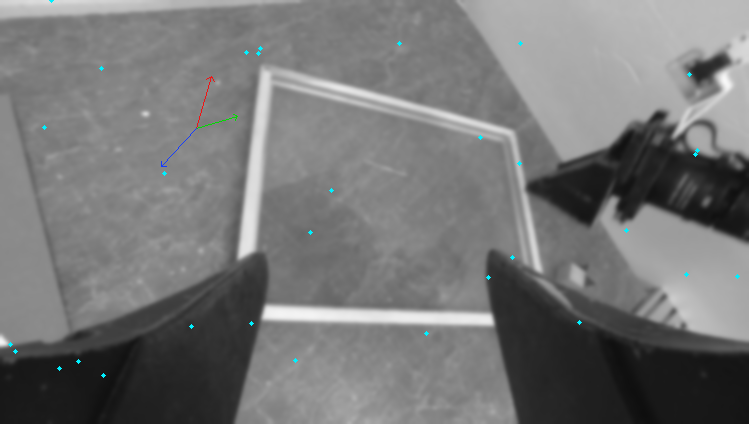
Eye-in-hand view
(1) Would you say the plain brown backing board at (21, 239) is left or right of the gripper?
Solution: Left
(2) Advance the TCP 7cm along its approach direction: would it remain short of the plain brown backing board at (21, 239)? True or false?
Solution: True
